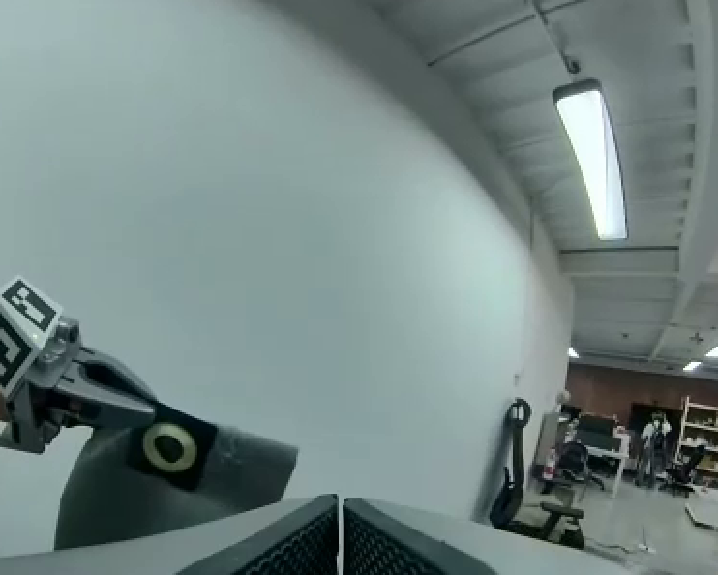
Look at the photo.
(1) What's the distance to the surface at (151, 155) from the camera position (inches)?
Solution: The camera is 20.7 inches from the surface at (151, 155).
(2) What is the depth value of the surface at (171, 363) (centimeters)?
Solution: 51.9 centimeters, roughly.
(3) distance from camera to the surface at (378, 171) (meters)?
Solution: The camera is 0.955 meters from the surface at (378, 171).
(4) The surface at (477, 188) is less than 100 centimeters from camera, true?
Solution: no
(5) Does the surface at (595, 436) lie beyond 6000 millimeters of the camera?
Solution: no
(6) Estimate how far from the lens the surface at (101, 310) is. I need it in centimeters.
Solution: The depth is 44.3 centimeters.
